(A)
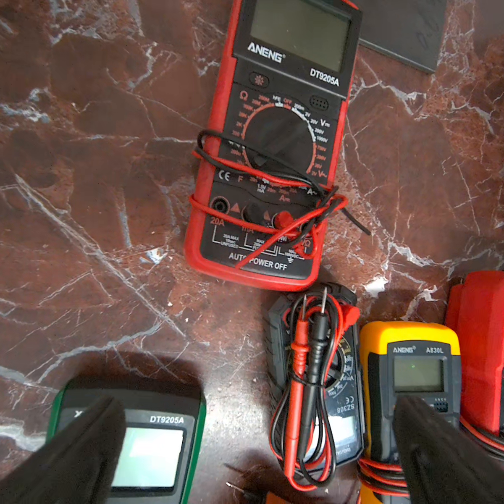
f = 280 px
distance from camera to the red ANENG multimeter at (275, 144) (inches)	7
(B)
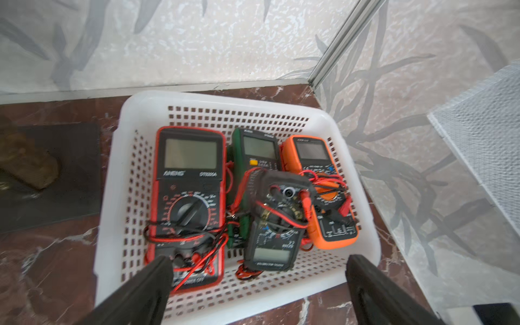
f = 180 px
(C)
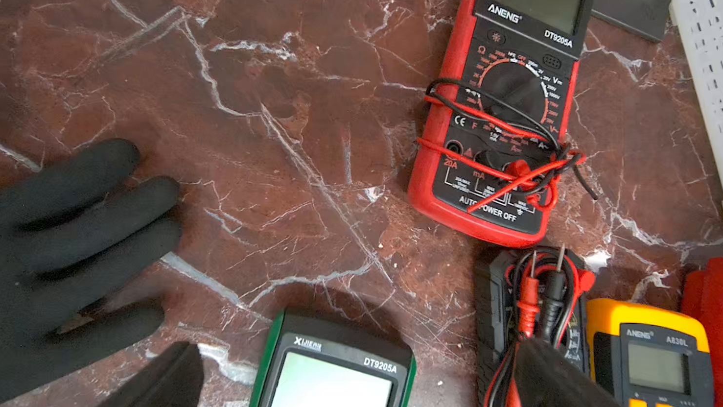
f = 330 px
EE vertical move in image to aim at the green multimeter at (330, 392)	down
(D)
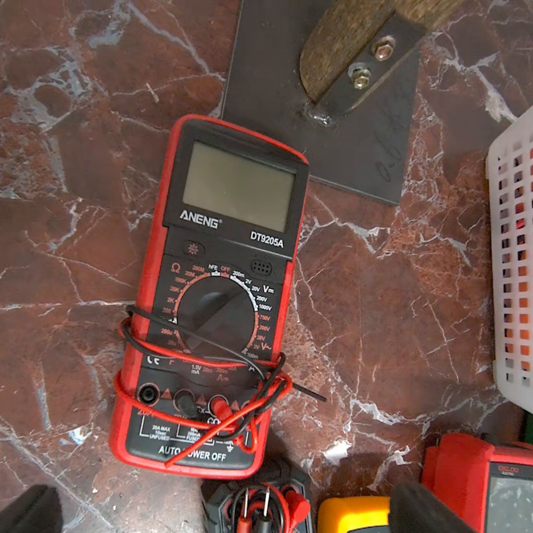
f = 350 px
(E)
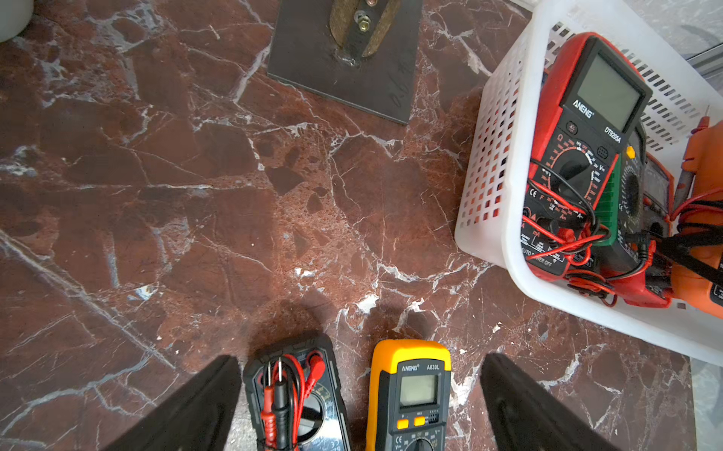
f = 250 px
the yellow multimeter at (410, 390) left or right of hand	right
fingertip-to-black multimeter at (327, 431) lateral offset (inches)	left 1
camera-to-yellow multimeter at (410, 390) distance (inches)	8
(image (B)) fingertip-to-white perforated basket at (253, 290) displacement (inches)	left 0, then down 5, then forward 2
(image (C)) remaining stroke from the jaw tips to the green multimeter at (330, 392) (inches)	2
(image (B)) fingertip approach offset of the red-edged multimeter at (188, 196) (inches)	5
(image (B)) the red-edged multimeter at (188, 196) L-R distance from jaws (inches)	left 3
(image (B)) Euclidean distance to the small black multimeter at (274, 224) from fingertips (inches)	4
